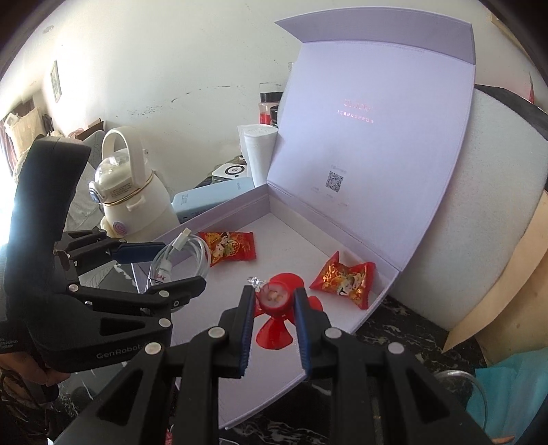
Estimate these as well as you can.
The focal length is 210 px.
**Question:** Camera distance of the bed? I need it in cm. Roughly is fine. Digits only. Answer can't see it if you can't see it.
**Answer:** can't see it

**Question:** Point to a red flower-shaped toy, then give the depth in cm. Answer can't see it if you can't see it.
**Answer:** <274, 298>, 11 centimeters

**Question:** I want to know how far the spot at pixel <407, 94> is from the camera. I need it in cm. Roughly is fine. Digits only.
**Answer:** 13

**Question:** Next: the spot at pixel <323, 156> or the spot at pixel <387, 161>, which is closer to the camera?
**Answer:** spot at pixel <387, 161>

